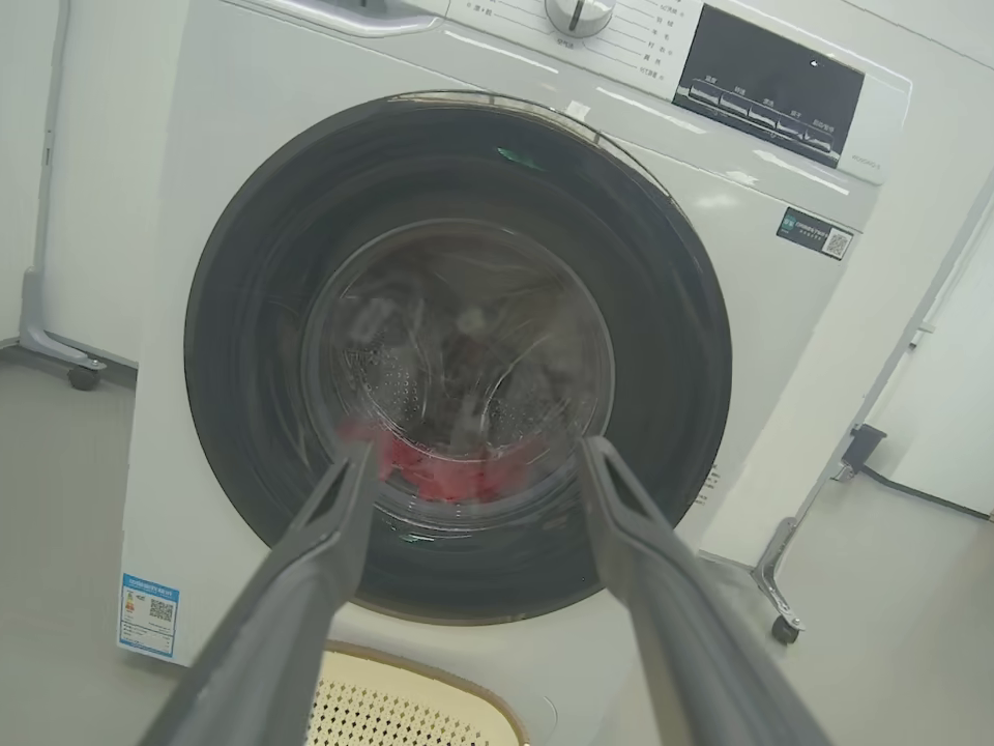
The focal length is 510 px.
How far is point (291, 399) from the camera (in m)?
0.495
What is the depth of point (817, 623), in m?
1.201
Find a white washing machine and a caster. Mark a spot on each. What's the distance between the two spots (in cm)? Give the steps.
White washing machine: at (520, 200), depth: about 42.5 cm
Caster: at (782, 630), depth: about 108.1 cm
Offset across the image: about 93.3 cm
Depth offset = 108.1 - 42.5 = 65.6 cm
Distance = sqrt(offset across the image^2 + depth offset^2) = sqrt(93.3^2 + 65.6^2) = 114.1 cm
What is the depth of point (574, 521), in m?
0.480
